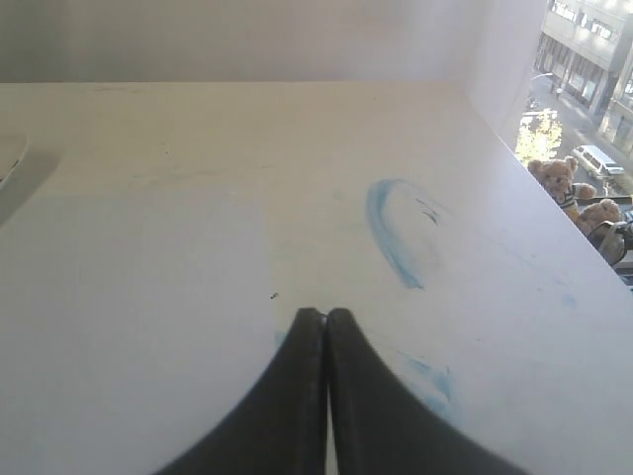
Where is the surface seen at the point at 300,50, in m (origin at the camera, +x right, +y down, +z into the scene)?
(-0.022, -0.241, 0.713)

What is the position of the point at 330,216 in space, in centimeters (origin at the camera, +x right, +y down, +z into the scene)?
(1.4, 0.0, 42.6)

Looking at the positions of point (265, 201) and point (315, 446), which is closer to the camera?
point (315, 446)

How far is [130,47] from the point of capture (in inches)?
26.85

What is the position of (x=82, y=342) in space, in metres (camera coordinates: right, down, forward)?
(-0.144, 0.078, 0.305)

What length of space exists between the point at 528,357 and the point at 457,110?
0.40m

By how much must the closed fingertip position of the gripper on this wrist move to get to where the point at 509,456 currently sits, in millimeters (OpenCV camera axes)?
(99, 90, 134)

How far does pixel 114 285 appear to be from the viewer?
0.35 m

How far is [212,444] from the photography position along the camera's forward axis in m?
0.07

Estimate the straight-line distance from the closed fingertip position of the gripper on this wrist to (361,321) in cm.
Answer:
21.2

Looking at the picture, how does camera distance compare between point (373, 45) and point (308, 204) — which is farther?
point (373, 45)

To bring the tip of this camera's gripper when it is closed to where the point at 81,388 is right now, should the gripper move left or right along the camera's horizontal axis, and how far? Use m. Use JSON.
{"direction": "left", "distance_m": 0.134}

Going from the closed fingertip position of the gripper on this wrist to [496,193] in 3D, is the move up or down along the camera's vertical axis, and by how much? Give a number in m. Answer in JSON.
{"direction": "up", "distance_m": 0.056}

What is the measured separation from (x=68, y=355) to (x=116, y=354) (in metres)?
0.03

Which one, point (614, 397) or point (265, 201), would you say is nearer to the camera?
point (614, 397)

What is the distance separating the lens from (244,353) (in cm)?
30.2

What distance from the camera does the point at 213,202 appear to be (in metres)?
0.44

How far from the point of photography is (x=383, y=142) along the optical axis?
546mm

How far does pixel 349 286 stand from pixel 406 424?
286 mm

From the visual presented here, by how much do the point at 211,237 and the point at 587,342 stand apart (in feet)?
0.92

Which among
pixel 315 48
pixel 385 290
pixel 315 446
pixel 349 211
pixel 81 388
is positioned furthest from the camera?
pixel 315 48

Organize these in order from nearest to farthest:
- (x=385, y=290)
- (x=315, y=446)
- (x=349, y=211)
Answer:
(x=315, y=446)
(x=385, y=290)
(x=349, y=211)

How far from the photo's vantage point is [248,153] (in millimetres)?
513

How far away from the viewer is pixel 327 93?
661 millimetres

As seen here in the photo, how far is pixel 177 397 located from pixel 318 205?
213mm

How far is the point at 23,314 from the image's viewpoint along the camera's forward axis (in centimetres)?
32.2

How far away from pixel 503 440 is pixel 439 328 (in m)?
0.08
